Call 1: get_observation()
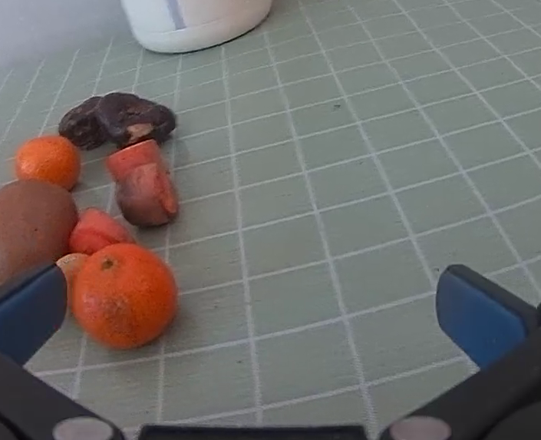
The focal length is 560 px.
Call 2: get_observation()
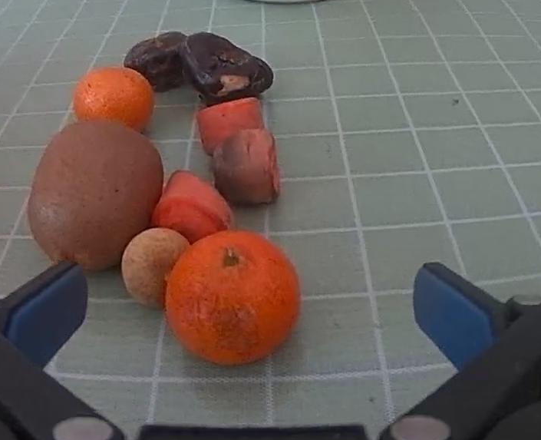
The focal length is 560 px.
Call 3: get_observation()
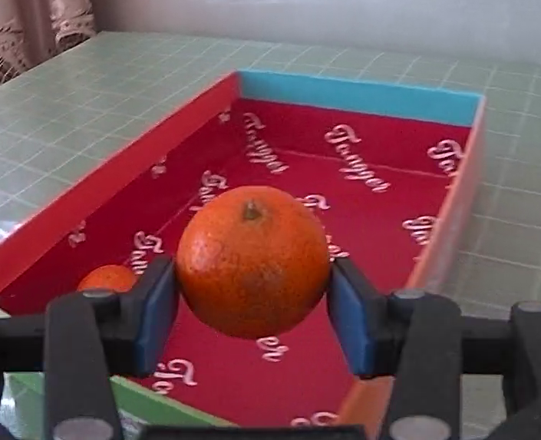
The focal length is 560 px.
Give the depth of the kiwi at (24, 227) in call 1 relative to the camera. 24.2cm
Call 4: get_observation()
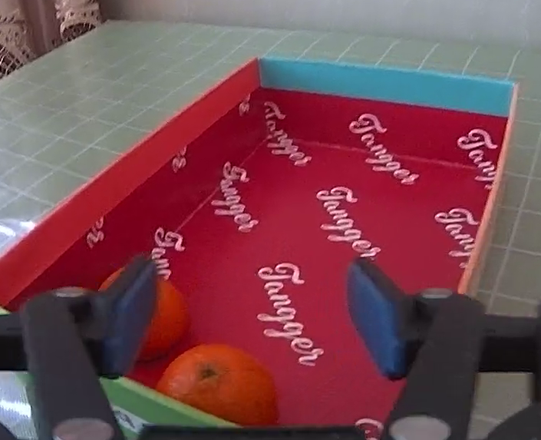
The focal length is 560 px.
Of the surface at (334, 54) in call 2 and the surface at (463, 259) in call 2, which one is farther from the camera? the surface at (334, 54) in call 2
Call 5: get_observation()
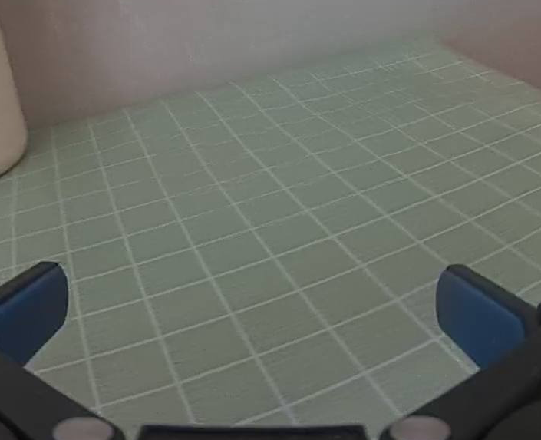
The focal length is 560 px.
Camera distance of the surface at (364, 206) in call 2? 23.5cm
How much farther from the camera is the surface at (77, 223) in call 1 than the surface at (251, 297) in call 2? 9.3cm
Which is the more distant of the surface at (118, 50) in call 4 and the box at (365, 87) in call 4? the surface at (118, 50) in call 4
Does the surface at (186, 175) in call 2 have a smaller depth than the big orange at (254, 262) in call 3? no
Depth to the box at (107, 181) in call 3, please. 28.2cm
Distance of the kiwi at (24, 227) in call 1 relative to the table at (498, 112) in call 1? 24.8cm
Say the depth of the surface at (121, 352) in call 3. 9.2cm
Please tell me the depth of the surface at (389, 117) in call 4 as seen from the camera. 33.1cm
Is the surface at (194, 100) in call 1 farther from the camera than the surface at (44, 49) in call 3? no
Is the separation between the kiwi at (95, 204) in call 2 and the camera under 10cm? no
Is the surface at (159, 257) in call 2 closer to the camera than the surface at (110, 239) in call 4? yes
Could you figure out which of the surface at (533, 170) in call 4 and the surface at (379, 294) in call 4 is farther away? the surface at (533, 170) in call 4
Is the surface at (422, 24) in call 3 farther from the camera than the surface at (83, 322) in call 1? yes
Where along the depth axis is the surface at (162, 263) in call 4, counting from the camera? 28.6cm
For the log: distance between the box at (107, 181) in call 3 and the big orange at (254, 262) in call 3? 18.7cm
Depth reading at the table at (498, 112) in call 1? 29.0cm
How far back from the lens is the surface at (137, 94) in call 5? 56.1cm
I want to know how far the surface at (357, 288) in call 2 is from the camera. 20.2cm
